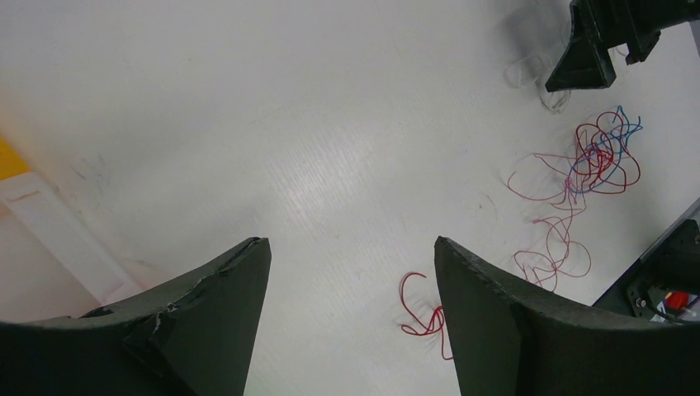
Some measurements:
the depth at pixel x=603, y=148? The camera is 51.0 cm from pixel x=603, y=148.
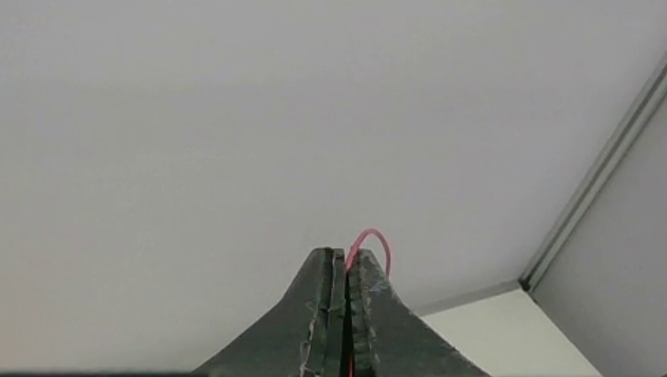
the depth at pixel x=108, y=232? The camera is 60.5 cm from pixel x=108, y=232.
